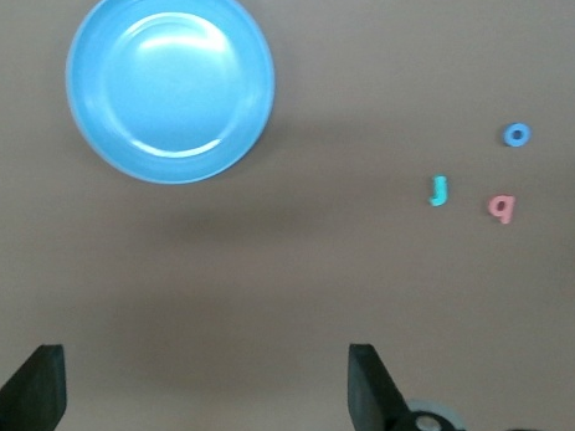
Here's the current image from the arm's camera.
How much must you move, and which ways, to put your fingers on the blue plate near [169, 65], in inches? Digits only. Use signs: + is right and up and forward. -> [-2.3, +5.6, +13.0]
